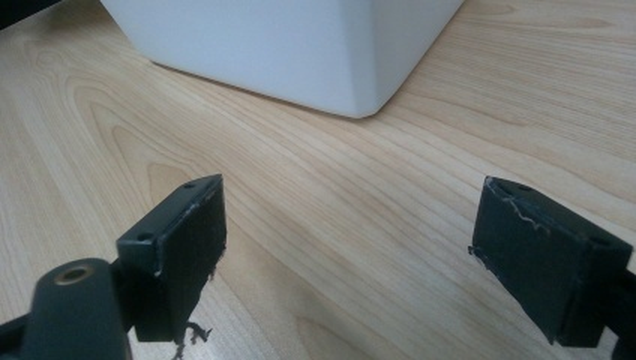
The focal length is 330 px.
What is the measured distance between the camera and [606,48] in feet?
0.552

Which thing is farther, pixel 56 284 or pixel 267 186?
pixel 267 186

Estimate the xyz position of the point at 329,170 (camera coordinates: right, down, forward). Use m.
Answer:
(0.006, -0.004, 0.157)

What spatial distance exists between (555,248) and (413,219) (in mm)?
67

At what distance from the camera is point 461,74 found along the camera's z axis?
17.9cm

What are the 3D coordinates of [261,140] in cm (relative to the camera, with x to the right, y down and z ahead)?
(-3.1, -2.2, 18.0)

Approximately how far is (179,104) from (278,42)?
0.327 ft

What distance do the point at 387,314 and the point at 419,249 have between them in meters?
0.027

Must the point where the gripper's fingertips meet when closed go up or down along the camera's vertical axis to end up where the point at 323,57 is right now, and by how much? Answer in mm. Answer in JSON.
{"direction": "up", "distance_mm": 61}

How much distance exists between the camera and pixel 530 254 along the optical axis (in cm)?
7.3

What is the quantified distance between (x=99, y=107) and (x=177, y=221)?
0.222 m

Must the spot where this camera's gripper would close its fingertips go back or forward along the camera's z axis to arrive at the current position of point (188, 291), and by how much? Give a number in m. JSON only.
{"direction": "back", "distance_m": 0.038}

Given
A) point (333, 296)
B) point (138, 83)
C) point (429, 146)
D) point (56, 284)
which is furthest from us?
point (138, 83)

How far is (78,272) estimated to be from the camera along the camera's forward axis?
6.2 centimetres

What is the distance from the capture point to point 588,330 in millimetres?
65

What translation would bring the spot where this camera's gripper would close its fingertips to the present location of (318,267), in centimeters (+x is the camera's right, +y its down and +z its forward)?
(-0.8, 2.8, 1.5)

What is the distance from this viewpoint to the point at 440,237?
0.125m

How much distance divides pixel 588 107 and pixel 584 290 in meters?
0.125

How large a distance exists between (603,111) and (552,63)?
0.040 m

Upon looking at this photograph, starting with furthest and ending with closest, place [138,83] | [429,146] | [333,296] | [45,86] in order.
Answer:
[45,86]
[138,83]
[429,146]
[333,296]

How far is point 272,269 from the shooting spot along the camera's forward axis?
131mm

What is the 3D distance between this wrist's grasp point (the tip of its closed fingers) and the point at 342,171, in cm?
4.3

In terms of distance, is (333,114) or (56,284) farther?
(333,114)

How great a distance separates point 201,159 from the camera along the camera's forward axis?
0.591 ft

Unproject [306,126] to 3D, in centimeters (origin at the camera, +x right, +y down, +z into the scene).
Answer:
(-0.6, -2.9, 17.9)

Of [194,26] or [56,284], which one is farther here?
[194,26]

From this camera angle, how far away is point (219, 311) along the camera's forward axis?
0.125 meters
